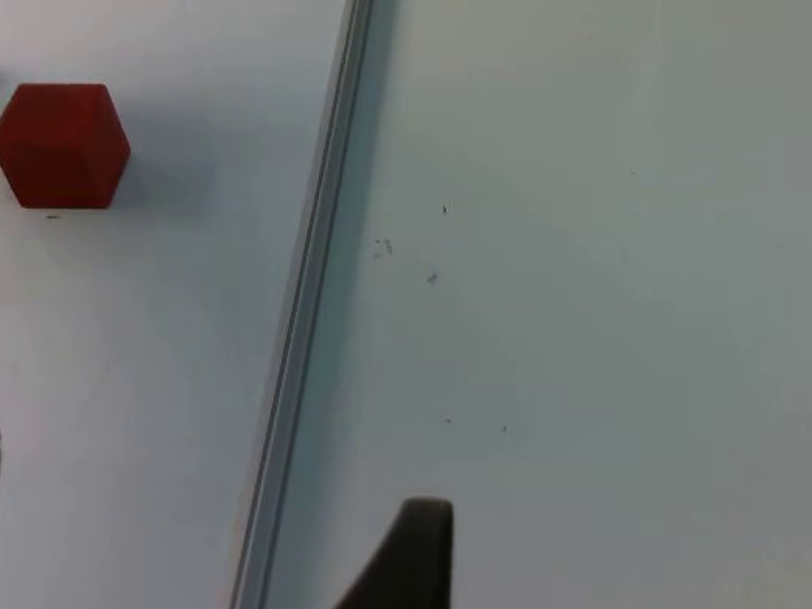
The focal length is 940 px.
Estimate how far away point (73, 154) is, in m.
0.51
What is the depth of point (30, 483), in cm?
43.0
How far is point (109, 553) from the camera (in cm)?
40.8
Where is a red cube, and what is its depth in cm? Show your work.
Pixel: (61, 147)
Opposite edges: (62, 83), (62, 207)
Apparent size = 207 − 83 = 124 px
True size ≈ 6.8 cm
Depth = focal length × true size / apparent size = 940 × 6.8 / 124 = 51.5 cm
